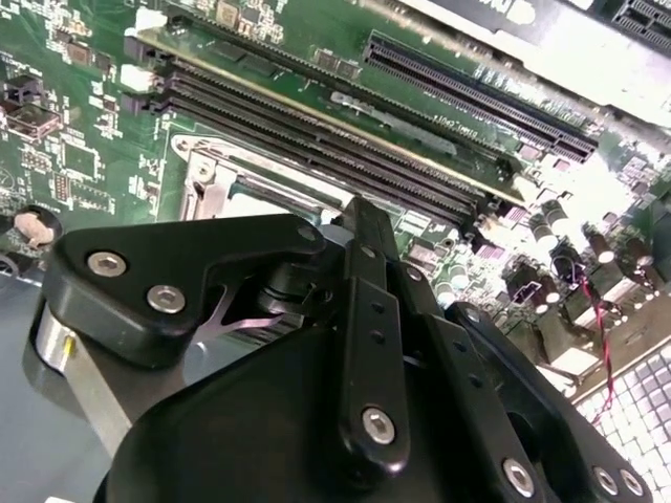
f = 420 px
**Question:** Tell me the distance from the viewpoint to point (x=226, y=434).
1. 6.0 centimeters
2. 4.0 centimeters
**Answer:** 1

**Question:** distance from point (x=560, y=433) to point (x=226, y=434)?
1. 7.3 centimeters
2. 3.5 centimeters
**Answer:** 1

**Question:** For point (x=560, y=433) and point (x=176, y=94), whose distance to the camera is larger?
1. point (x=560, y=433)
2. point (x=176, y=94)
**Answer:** 2

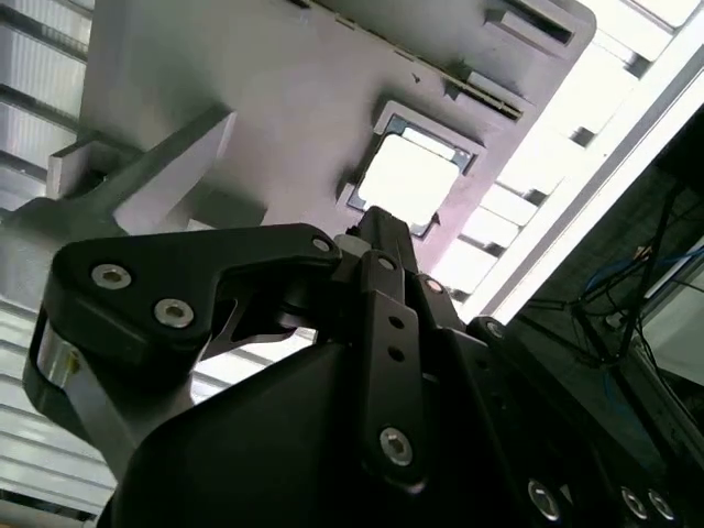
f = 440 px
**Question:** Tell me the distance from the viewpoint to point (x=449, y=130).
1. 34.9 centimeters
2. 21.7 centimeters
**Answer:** 2

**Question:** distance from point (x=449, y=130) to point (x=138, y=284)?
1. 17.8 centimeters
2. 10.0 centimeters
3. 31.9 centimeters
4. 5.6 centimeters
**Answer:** 1

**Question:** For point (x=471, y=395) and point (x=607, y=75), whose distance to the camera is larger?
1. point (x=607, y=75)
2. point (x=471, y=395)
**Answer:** 1

